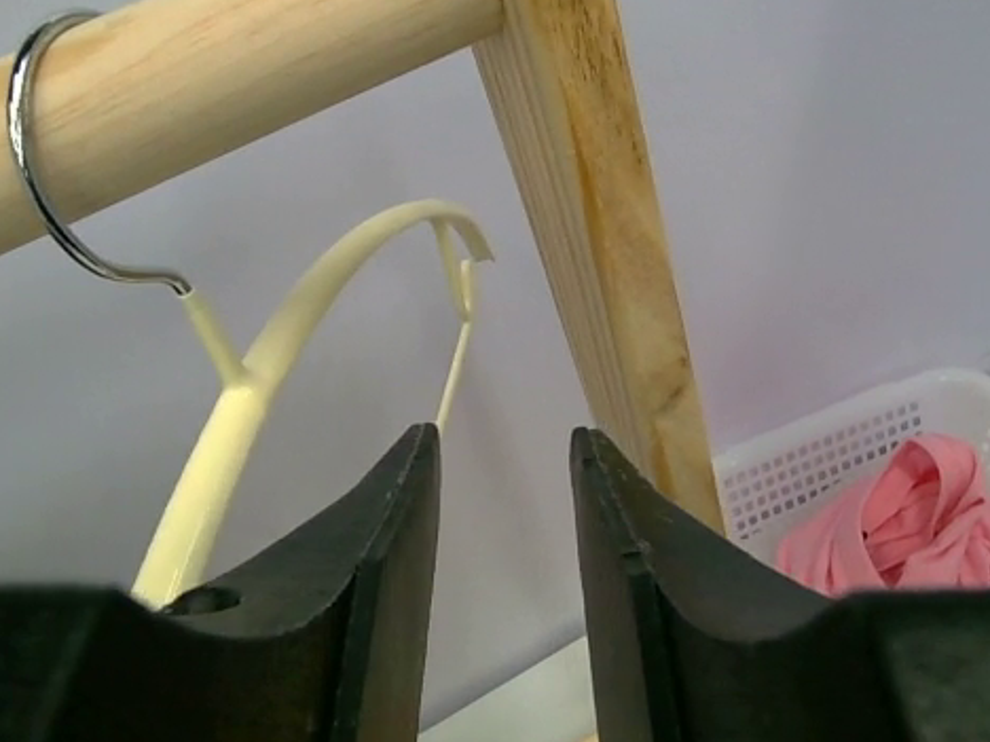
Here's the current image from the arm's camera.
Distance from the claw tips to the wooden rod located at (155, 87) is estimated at 8.5 centimetres.
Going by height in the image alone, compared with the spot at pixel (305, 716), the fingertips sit higher.
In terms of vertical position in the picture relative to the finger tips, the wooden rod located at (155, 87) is further up.
